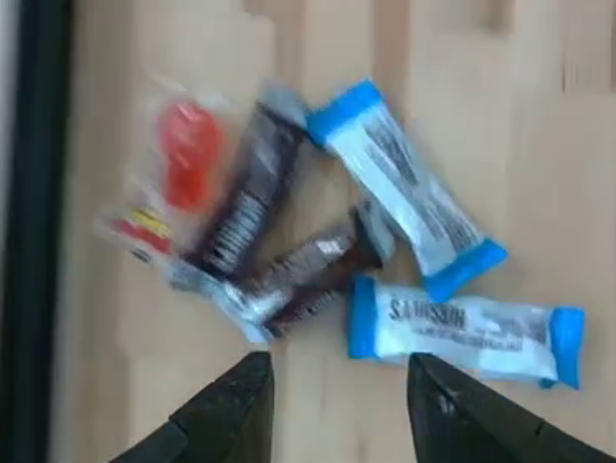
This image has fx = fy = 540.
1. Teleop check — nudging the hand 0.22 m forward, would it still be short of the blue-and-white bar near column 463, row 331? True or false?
False
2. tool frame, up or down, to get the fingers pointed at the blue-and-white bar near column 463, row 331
down
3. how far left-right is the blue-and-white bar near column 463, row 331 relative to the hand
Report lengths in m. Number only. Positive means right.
0.053
